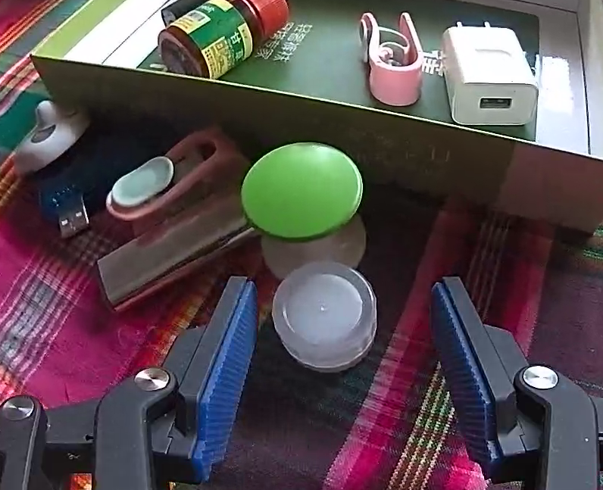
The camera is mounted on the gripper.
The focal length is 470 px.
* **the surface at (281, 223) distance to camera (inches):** 4.8
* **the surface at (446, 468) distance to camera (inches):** 4.3
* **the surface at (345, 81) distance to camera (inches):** 7.4
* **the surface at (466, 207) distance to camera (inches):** 5.9
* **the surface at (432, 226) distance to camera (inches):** 5.9
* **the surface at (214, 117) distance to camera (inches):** 6.2
